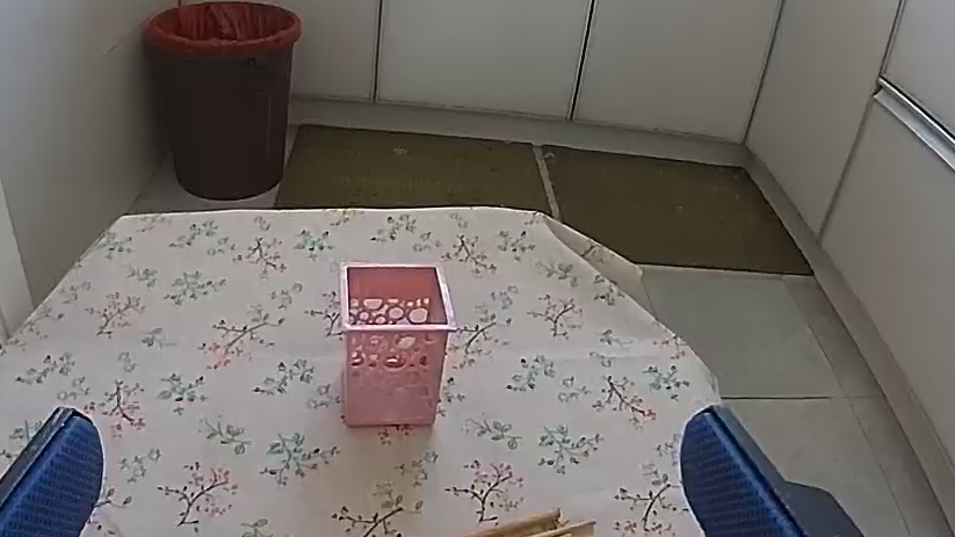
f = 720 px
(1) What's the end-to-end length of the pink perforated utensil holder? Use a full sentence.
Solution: The object referred to as the pink perforated utensil holder is roughly 122 millimeters long.
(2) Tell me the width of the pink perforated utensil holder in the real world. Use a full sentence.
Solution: Side to side, the width of the pink perforated utensil holder is about 71 millimeters.
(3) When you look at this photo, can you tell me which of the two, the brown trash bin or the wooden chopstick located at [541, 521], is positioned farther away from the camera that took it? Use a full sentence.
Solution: Between the wooden chopstick located at [541, 521] and the brown trash bin, the one that lies farther from the camera is the brown trash bin.
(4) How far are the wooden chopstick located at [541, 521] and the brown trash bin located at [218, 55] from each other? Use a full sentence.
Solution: distance from the wooden chopstick located at [541, 521] to the brown trash bin located at [218, 55] is roughly 878 millimeters
